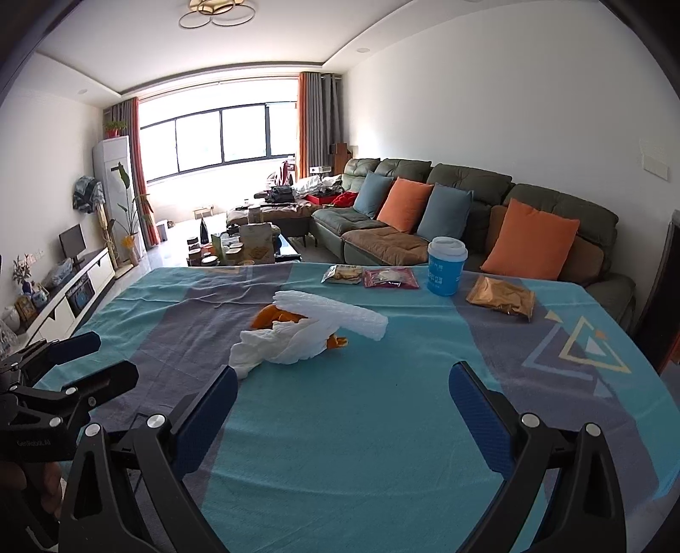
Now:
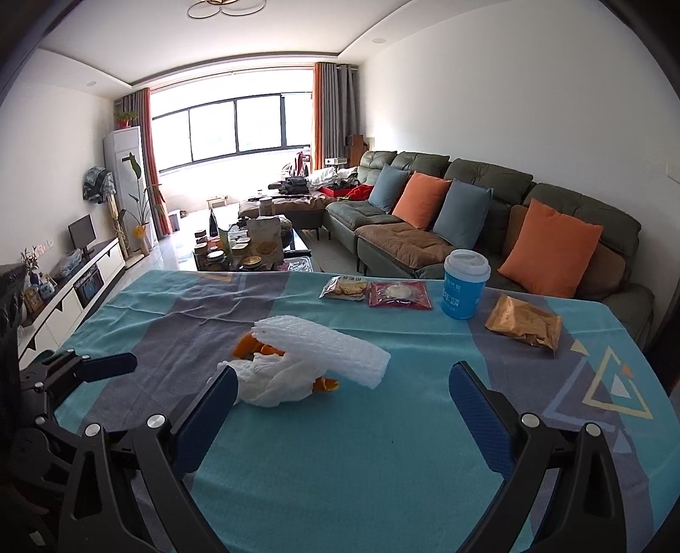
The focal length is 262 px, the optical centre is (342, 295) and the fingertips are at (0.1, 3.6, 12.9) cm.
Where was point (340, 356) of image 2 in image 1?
[349, 314]
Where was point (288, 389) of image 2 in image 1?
[307, 345]
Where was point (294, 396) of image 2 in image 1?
[312, 350]
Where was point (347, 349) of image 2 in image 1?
[353, 309]
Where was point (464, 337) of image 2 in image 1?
[449, 309]
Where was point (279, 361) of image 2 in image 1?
[296, 324]
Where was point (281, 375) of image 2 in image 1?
[300, 333]
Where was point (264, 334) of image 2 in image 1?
[283, 302]
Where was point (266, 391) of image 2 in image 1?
[287, 348]
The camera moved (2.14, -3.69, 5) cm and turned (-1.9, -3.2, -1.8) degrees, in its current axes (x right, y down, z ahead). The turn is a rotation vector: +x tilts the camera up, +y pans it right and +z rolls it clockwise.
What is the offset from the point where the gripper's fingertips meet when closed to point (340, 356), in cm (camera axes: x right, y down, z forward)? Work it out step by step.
Match in image 1: (349, 314)
Lens distortion: small
Corrected for the turn = (349, 314) rotated by (1.9, 3.2, 1.8) degrees = (363, 306)
Parallax in y = 306 − 356 = -50 px
Pixels from centre = 306 − 295 = 11 px
Depth = (focal length × move down − pixels from centre × move ahead) ÷ parallax = (262 × (-3.69) − 11 × 5) ÷ (-50) = (-966.78 − 55) ÷ (-50) = -1021.78 ÷ (-50) = 20.4 cm
Right of the camera ≈ -0.2 cm
Down from the camera ≈ 4.9 cm
Offset = (right, down, depth) − fingertips = (-0.2, 4.9, 20.4) − (0.1, 3.6, 12.9) = (-0.3, 1.3, 7.5) cm
If I closed now, would that point be between the fingertips? no
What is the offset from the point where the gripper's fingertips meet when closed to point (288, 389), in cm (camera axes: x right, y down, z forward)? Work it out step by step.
Match in image 1: (307, 345)
Lens distortion: too large to triangulate
Depth ≈ 19.9 cm
Right of the camera ≈ -4.4 cm
Down from the camera ≈ 7.7 cm
Offset = (right, down, depth) − fingertips = (-4.4, 7.7, 19.9) − (0.1, 3.6, 12.9) = (-4.5, 4.1, 7.0) cm
If I closed now, would that point be between the fingertips? no
